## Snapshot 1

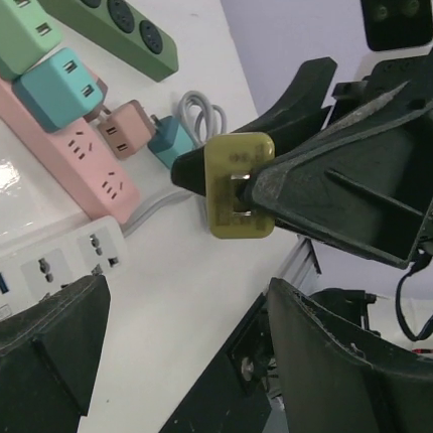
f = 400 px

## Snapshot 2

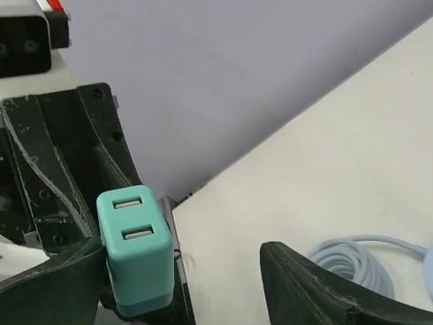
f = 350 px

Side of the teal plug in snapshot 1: left.
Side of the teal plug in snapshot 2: left.
